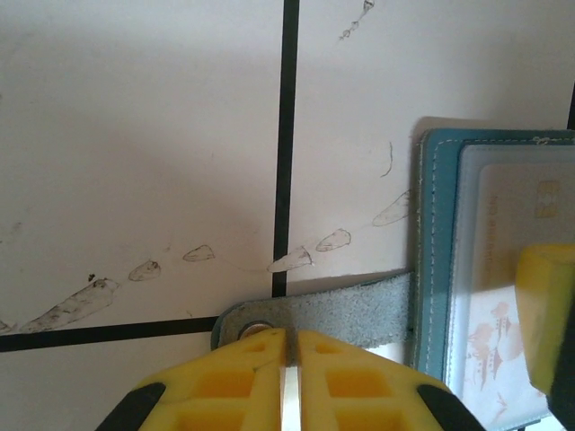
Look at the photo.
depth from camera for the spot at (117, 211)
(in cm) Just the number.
7.9
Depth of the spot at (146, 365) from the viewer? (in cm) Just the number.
8.7
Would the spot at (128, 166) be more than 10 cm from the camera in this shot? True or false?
False
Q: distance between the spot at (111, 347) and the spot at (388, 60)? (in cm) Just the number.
10.0
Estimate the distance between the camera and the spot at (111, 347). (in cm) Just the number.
8.4
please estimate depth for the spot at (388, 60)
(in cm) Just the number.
9.4
